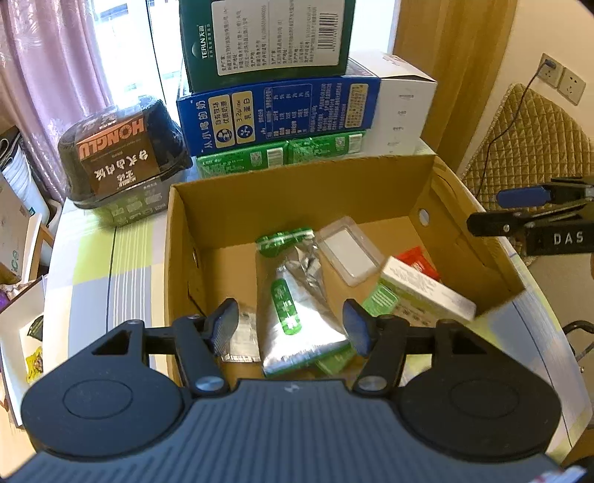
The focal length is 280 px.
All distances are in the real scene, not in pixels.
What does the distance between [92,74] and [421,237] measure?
1391mm

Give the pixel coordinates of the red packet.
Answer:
(418,262)

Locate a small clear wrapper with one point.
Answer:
[241, 336]

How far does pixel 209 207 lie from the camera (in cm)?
30.6

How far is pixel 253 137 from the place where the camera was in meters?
0.356

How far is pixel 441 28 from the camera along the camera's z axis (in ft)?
1.519

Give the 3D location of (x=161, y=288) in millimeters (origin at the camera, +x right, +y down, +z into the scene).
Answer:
(-177, 70, 342)

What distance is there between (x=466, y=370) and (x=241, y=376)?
275mm

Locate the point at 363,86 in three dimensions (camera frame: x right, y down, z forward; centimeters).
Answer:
(9.9, -21.0, 33.9)

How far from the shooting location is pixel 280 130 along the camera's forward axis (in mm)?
361

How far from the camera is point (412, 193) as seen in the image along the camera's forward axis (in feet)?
1.234

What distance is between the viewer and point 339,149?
0.411 m

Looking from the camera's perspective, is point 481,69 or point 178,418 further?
point 481,69

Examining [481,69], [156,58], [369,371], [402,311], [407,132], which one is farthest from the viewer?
[156,58]

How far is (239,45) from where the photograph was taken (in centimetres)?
25.0

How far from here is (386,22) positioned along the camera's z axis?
463 mm

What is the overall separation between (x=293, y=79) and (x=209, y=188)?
0.562 feet

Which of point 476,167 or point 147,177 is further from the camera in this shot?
point 476,167

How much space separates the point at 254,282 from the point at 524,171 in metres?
0.859
